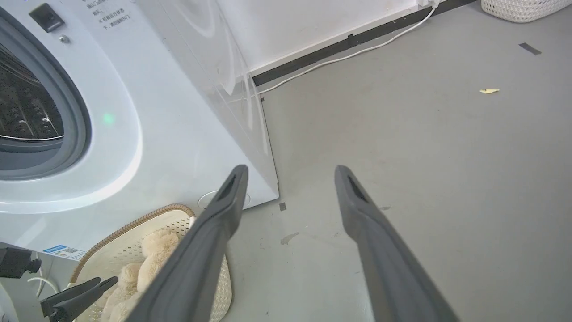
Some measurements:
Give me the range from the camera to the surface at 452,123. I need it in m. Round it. 0.53 metres
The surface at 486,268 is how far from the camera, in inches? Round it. 14 inches
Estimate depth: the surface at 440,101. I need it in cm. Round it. 58 centimetres
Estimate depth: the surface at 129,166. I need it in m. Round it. 0.37 metres
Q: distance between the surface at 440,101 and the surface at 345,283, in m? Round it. 0.52 metres
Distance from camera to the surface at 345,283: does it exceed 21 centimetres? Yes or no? yes
